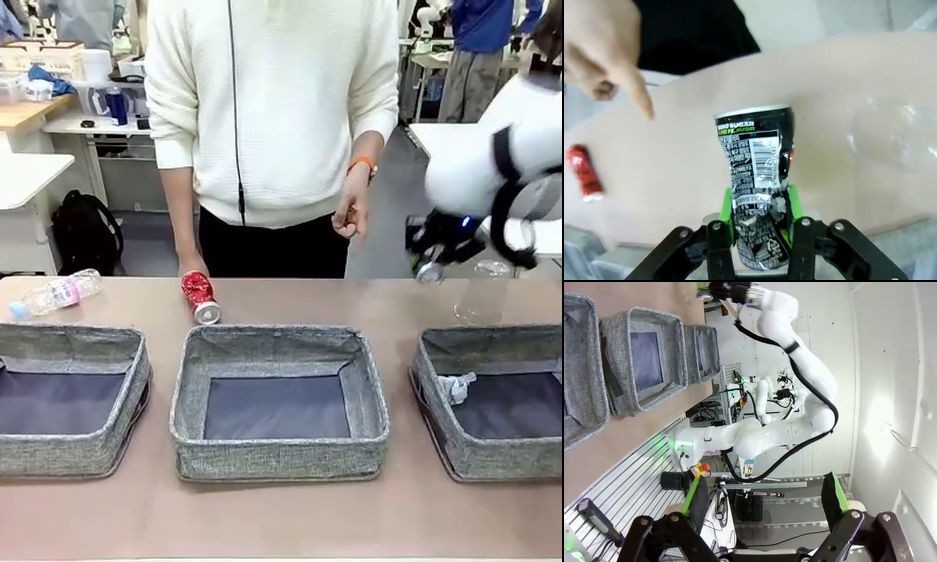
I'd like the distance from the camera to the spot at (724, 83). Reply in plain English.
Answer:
Around 27.4 cm.
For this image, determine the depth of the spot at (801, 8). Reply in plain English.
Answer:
Looks like 104.9 cm.
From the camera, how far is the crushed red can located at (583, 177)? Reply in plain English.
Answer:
Roughly 34.3 cm from the viewpoint.
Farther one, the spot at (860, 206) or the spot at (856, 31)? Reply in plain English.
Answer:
It would be the spot at (856, 31).
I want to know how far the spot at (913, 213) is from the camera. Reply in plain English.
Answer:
Somewhere near 22.7 cm.
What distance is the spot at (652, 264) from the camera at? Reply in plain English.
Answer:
Maybe 8.1 cm.
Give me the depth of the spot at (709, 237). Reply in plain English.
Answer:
Somewhere near 9.6 cm.
